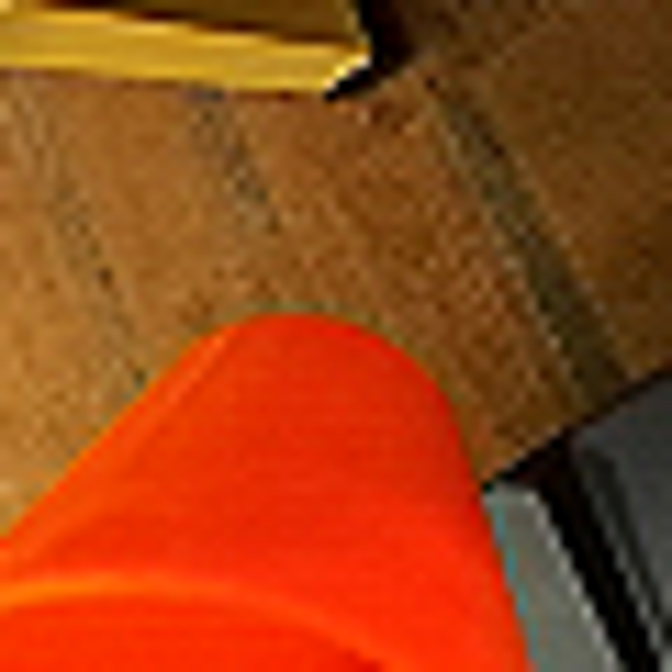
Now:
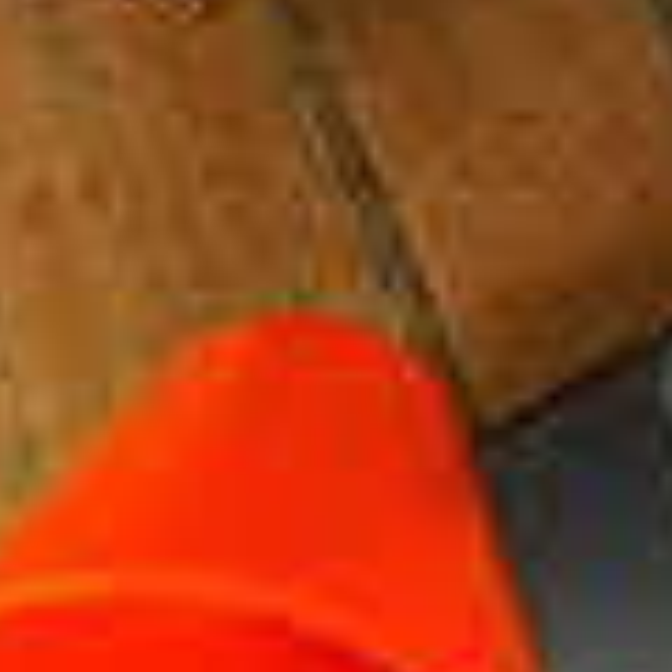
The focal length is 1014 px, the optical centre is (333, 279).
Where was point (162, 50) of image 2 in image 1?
[332, 164]
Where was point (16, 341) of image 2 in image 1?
hidden
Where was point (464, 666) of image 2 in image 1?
on the gripper
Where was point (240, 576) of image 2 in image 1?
on the gripper
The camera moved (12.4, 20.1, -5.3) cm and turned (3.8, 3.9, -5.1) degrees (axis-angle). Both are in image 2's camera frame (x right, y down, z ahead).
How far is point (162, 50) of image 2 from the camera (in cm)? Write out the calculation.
Same point in image 1: (332, 164)
Lens distortion: small
Without the rotation = (332, 164) rotated by (-3.8, -3.9, 5.1) degrees = (270, 229)
Disparity in y = 229 − 50 = 179 px
Pixels from centre = 229 − 279 = -50 px
Depth = (focal length × move down − pixels from centre × move ahead) / disparity = (1014 × 20.1 − (-50) × (-5.3)) / 179 = (20381.4 − 265) / 179 = 20116.4 / 179 = 112.4 cm
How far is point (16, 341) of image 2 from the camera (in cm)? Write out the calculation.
Same point in image 1: hidden, so can't triangulate
Depth by eye ≈ 132.0 cm
